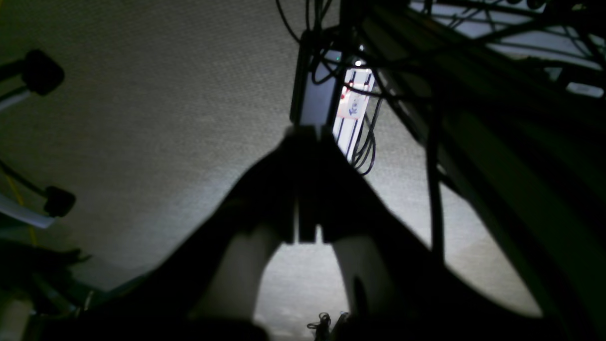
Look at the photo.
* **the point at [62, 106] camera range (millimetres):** 638
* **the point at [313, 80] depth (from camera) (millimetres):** 530
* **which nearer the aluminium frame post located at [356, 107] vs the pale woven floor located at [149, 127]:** aluminium frame post
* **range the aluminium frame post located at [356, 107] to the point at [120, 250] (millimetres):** 956
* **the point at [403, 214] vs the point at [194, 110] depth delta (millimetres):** 211
